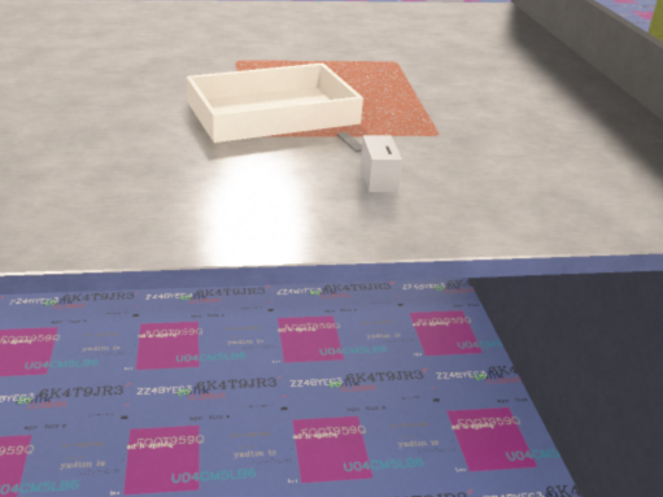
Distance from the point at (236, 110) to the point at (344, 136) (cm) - 16.8 centimetres
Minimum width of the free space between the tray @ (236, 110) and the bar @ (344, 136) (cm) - 2.7 centimetres
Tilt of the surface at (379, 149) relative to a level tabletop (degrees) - 2°
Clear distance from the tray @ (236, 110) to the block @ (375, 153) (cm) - 13.3 centimetres
